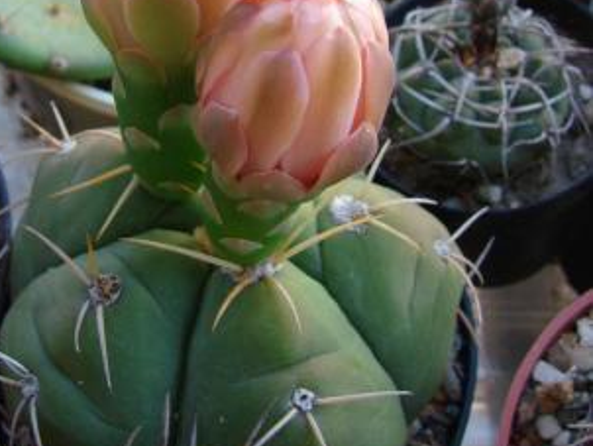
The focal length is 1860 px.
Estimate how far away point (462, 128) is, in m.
0.374
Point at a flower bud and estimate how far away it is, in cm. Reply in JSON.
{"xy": [295, 83], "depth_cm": 23.3}
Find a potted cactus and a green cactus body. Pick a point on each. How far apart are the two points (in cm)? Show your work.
Potted cactus: at (209, 85), depth: about 24.3 cm
Green cactus body: at (228, 333), depth: about 28.2 cm
Gap in the image plane: about 3.8 cm
Depth gap = 28.2 - 24.3 = 3.9 cm
Total distance = sqrt(gap in the image plane^2 + depth gap^2) = sqrt(3.8^2 + 3.9^2) = 5.4 cm
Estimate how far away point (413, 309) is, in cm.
30.3
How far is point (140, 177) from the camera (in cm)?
29.4
